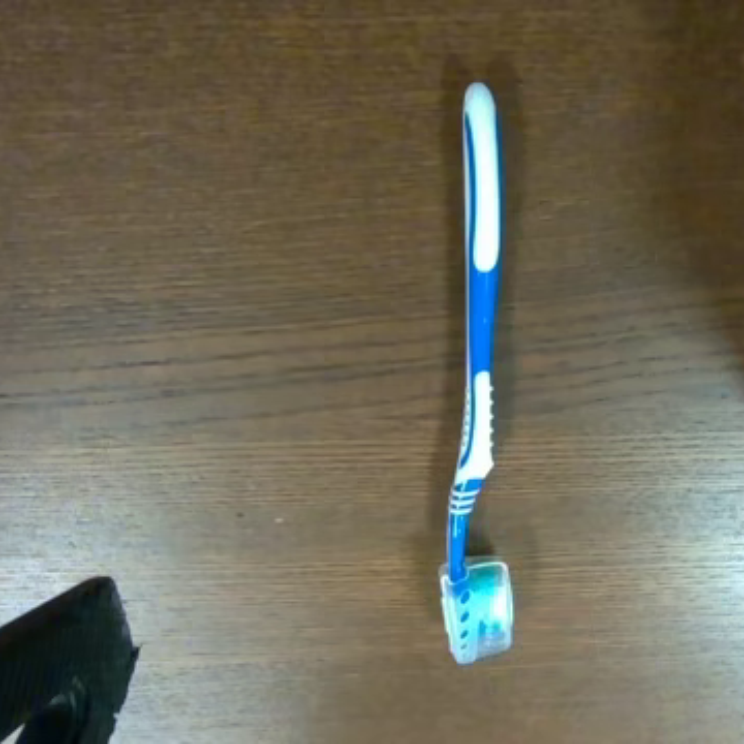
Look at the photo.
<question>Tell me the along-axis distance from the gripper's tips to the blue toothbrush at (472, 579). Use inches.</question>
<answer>Estimated 4.2 inches.</answer>
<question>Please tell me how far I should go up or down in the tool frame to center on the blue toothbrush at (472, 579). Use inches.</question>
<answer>The gripper should go 3.7 inches down.</answer>
